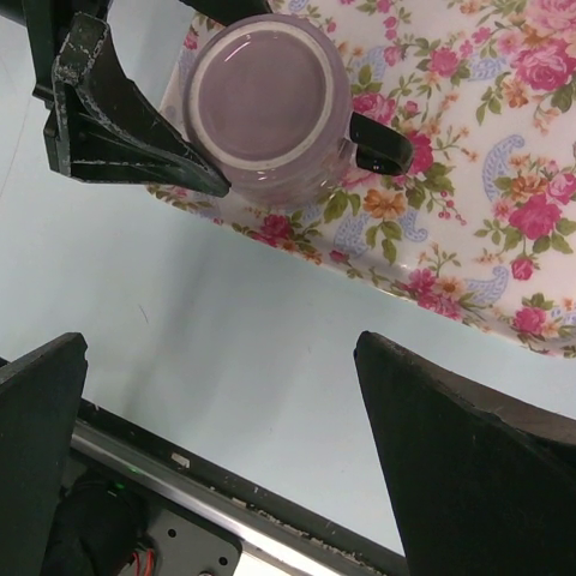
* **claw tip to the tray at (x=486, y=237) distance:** 210 mm.
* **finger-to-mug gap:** 129 mm.
